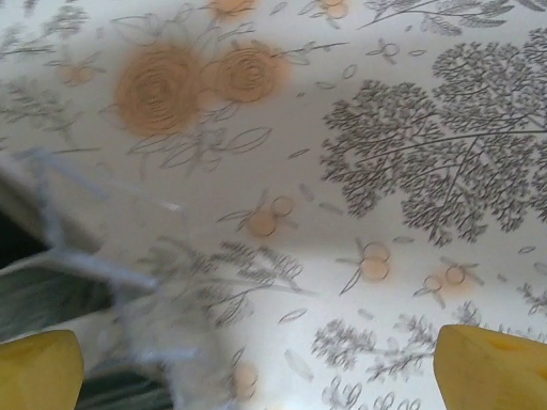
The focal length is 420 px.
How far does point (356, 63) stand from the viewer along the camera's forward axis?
18.0cm

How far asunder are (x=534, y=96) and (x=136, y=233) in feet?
0.574

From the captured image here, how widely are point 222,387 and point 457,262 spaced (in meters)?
0.104

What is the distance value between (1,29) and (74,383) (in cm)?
19.2

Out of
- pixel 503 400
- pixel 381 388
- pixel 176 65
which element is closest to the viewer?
pixel 503 400

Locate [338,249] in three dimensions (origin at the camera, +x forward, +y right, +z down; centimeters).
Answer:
(17.0, 2.6, 1.8)

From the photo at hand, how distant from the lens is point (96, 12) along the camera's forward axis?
0.640 feet

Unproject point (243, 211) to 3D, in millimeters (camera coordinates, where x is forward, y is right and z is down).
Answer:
(175, -13, 3)

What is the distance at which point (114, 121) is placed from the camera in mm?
186

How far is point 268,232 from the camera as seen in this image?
0.173 metres

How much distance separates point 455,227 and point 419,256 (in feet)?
0.060

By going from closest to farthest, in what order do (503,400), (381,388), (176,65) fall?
(503,400)
(381,388)
(176,65)

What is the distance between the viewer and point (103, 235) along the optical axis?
7.03 inches

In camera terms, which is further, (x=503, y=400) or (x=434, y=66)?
(x=434, y=66)

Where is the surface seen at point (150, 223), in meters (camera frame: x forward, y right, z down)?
(0.178, -0.053, 0.008)

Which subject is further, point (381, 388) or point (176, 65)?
point (176, 65)

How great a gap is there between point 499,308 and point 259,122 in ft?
0.392

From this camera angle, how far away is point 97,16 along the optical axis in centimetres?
19.5

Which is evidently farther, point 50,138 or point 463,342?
point 50,138

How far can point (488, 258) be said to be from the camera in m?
0.164

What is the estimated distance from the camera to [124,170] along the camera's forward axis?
0.598 ft

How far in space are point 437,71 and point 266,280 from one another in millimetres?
113

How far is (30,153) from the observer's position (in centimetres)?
18.7
